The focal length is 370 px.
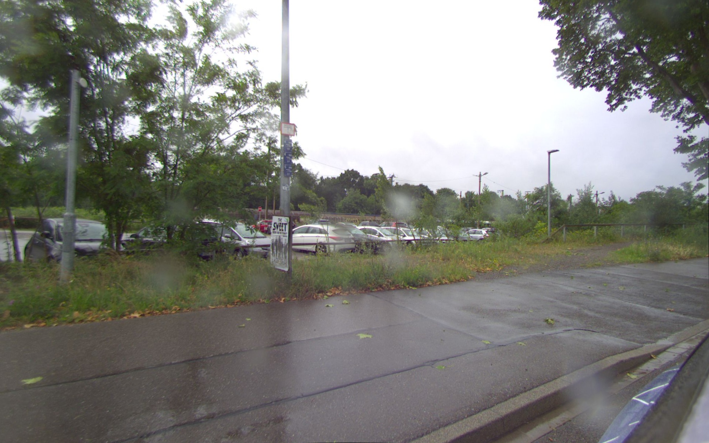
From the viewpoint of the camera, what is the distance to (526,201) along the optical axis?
1118 inches

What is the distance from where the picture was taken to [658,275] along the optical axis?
8.95 metres

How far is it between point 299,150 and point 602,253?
39.8ft

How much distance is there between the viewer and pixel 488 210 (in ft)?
88.4

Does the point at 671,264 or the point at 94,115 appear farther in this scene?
the point at 671,264

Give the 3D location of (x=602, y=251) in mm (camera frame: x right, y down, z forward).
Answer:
(9925, 1281, 14397)

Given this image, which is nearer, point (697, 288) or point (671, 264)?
point (697, 288)

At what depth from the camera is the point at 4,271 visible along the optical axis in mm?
6887

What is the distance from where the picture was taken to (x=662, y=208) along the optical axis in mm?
24395

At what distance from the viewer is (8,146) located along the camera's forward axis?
8688mm

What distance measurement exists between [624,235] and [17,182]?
2643 centimetres

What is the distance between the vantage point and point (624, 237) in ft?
67.9

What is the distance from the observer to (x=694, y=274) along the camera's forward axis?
9163mm

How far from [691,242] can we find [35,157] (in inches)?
940

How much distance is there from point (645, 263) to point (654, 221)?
18.1 m

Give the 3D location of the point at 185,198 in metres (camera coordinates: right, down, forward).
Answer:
(-3.70, -0.42, 8.26)

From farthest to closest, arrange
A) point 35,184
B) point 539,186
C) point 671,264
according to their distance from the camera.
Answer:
point 539,186 → point 671,264 → point 35,184

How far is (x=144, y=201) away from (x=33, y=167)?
7.78 feet

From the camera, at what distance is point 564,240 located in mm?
17826

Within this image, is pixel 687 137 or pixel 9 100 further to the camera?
pixel 687 137

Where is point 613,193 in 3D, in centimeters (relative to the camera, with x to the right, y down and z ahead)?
(2548, -216, 3536)

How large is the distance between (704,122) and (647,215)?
747 centimetres

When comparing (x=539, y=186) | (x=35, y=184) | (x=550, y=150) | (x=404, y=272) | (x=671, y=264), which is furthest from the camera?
(x=539, y=186)
